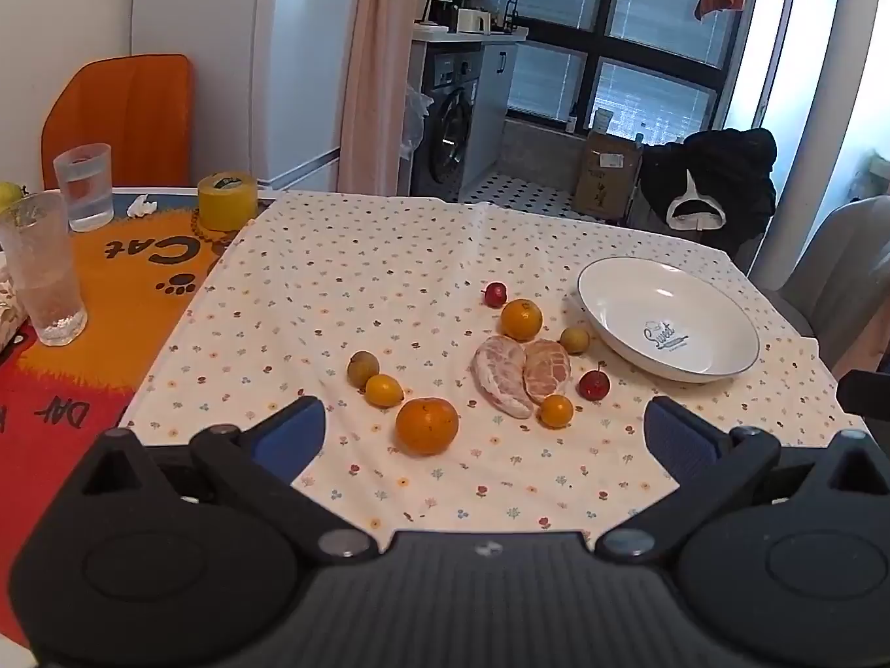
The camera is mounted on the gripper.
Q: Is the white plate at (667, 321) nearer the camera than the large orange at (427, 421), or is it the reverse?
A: Pretty sure it's the large orange.
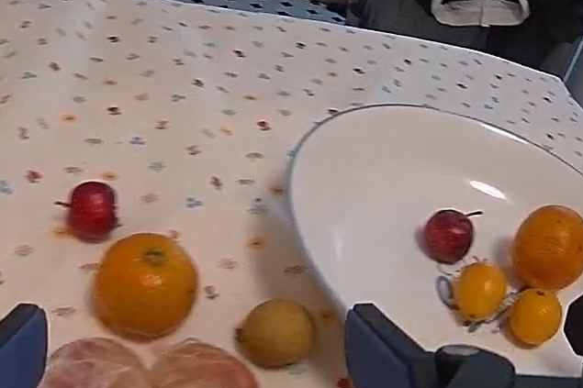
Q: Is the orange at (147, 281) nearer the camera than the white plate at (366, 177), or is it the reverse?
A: Pretty sure it's the orange.
